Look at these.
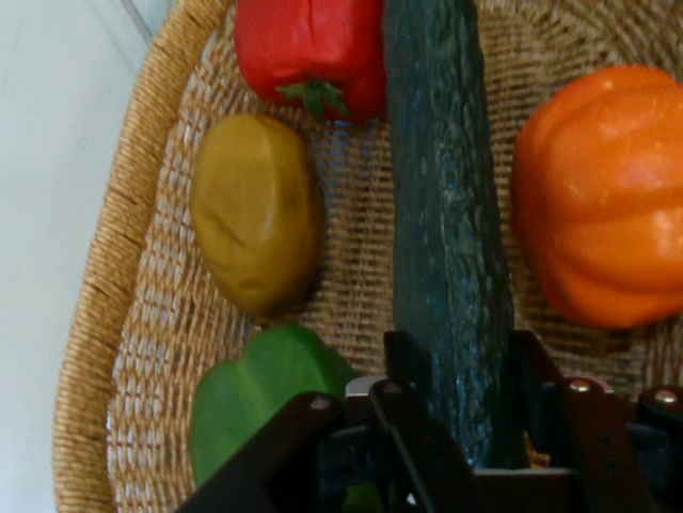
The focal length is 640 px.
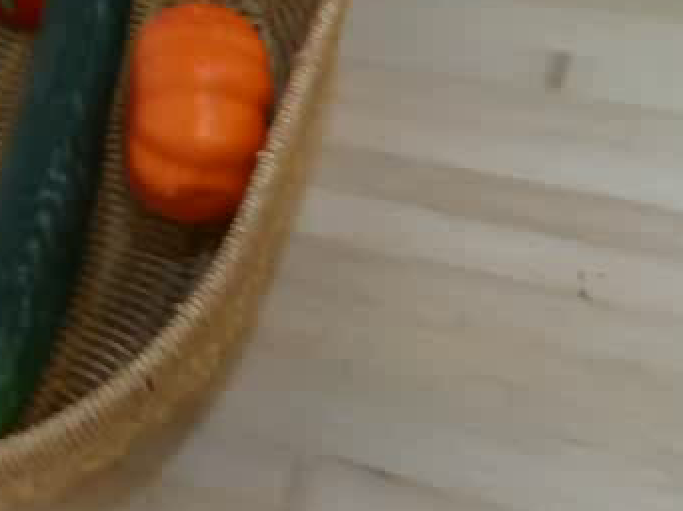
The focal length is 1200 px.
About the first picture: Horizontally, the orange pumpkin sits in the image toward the right.
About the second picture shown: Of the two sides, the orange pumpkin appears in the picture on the left.
